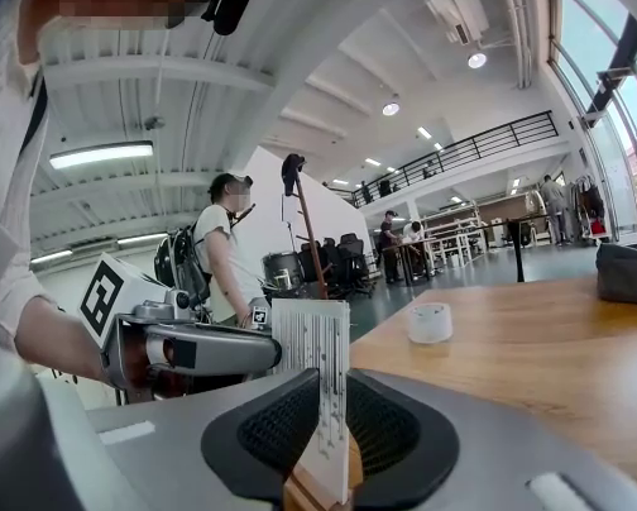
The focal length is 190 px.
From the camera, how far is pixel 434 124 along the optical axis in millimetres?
4197

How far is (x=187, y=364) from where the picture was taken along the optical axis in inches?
4.47

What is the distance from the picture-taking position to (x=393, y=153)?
5.287 meters

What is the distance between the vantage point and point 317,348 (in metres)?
0.113

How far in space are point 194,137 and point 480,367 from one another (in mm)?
3028

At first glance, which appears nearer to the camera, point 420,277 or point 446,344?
point 446,344

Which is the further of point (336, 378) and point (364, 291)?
point (364, 291)

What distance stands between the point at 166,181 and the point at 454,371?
11.820 feet

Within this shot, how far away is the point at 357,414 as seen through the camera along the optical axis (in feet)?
0.258

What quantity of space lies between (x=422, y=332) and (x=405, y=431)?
38.2 cm

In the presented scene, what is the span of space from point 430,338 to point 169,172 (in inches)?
141.58

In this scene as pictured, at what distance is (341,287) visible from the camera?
3176 millimetres

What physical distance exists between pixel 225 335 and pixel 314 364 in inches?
2.74

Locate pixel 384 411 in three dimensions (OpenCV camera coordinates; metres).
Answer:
(0.026, 0.063, 0.060)

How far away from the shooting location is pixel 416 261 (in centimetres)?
318.7

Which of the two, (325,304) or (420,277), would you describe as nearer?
(325,304)

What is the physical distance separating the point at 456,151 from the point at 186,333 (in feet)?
20.159

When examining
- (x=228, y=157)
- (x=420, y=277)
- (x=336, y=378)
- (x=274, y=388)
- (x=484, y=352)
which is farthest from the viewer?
(x=420, y=277)

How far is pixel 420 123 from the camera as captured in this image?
13.803 ft

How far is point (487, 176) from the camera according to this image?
138.35 inches

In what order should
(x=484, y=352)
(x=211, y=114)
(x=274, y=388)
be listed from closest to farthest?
(x=274, y=388) → (x=484, y=352) → (x=211, y=114)

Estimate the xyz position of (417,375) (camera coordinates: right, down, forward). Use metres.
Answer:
(0.165, 0.200, 0.260)

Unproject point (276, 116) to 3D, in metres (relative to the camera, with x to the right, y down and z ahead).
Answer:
(-0.463, -1.468, 1.797)
